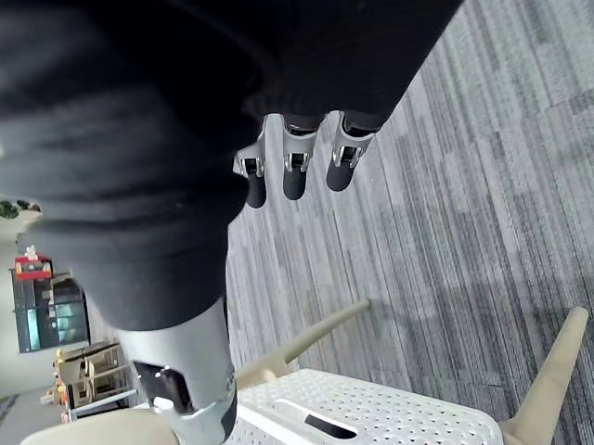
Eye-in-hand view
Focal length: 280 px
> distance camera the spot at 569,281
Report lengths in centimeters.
About 47.1 centimeters.
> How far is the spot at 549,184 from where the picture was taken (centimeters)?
I'd estimate 48.1 centimeters.
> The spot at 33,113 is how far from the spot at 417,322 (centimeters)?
78.9 centimeters
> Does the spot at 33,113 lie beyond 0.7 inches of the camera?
Yep.
